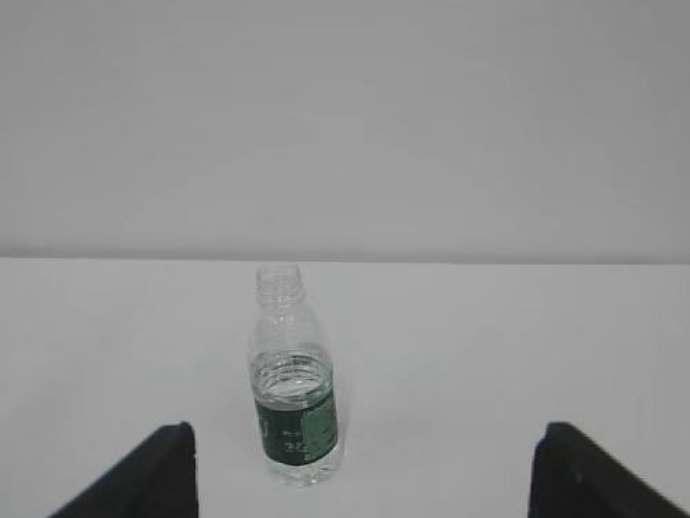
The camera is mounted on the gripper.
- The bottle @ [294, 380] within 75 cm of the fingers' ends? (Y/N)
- Y
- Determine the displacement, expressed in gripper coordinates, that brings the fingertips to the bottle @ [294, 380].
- 4.0 cm left, 16.0 cm down and 29.4 cm forward
